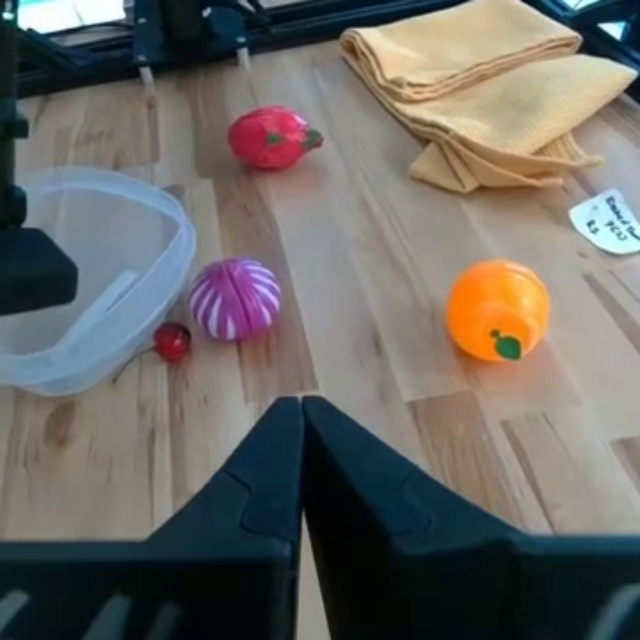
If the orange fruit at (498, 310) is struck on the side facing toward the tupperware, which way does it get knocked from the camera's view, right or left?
right
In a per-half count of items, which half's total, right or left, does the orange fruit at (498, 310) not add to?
left
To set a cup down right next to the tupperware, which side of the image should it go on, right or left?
left
